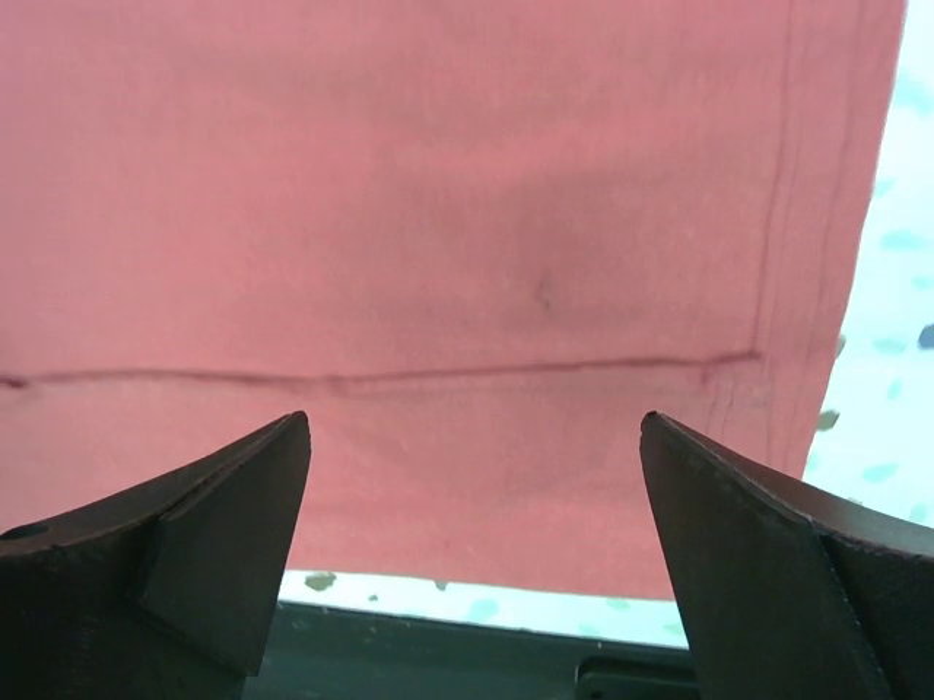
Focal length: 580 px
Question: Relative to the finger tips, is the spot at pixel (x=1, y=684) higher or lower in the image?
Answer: lower

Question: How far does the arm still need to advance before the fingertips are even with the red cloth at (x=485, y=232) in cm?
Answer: 10

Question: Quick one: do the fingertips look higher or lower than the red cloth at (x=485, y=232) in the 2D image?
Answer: lower

